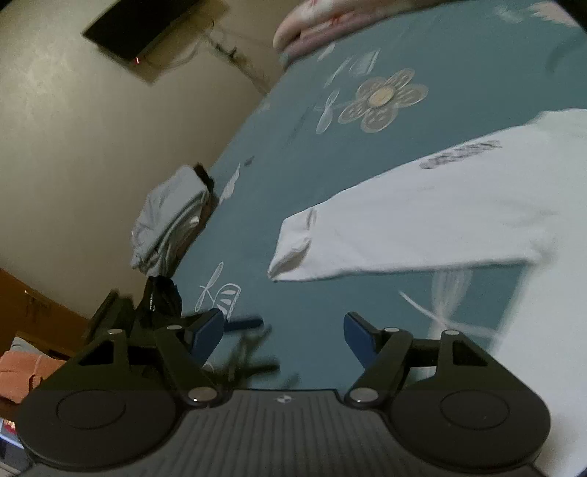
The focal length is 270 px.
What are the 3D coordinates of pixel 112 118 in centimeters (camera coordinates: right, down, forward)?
(-96.0, -74.6, 117.2)

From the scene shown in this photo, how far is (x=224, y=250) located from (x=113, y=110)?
1.296 meters

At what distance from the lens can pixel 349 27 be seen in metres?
0.667

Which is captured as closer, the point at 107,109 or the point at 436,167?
the point at 436,167

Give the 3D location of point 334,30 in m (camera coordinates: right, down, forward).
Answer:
(0.179, -0.780, 0.715)

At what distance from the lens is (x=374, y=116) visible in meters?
0.391

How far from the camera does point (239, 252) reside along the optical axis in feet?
1.666

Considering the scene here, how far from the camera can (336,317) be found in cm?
27.9

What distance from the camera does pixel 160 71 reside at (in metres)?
1.216

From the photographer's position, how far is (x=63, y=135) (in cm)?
105.2

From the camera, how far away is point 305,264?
1.157 ft

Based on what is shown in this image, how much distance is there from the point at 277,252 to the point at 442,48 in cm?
48.6

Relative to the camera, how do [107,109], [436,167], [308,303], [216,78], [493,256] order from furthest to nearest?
[216,78] > [107,109] > [308,303] > [436,167] > [493,256]

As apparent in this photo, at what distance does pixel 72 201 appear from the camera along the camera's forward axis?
1.179 meters

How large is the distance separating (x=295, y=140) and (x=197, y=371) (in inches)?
22.04

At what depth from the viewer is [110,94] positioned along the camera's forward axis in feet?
3.681

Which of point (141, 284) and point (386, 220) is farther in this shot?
point (141, 284)

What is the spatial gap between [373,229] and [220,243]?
388 millimetres

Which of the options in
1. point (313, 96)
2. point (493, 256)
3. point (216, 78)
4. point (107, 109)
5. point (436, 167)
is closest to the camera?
point (493, 256)

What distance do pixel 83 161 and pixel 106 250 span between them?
0.536 meters

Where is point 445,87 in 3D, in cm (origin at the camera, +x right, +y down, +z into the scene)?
(23.7, -24.0, 29.4)

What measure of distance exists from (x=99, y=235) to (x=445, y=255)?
5.320ft
